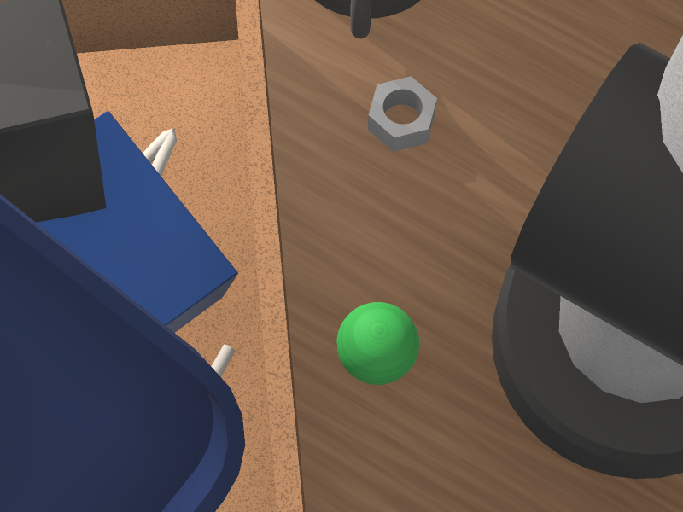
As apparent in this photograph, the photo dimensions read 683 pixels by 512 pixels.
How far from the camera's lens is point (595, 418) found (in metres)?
0.68

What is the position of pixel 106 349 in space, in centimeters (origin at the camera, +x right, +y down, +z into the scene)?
(-9.7, 3.9, 60.5)

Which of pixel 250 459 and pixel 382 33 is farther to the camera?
pixel 382 33

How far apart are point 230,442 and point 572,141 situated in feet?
0.58

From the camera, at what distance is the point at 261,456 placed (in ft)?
2.31

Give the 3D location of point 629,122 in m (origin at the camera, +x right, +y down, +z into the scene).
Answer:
(0.107, -0.050, 0.547)

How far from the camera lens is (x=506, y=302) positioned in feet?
2.29

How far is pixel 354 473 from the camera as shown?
0.70m

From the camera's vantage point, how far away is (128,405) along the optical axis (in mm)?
609

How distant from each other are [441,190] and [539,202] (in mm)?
205

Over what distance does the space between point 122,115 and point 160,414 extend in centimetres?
21.6

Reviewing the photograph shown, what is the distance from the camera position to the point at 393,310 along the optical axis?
2.287ft

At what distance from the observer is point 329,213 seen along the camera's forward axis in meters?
0.75

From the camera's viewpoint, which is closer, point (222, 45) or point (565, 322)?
point (565, 322)

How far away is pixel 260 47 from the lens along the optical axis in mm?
539

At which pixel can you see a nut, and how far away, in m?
(401,96), 0.769 m

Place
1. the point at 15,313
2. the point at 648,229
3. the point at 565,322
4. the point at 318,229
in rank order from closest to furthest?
the point at 648,229, the point at 15,313, the point at 565,322, the point at 318,229

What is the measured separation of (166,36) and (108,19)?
0.115 ft
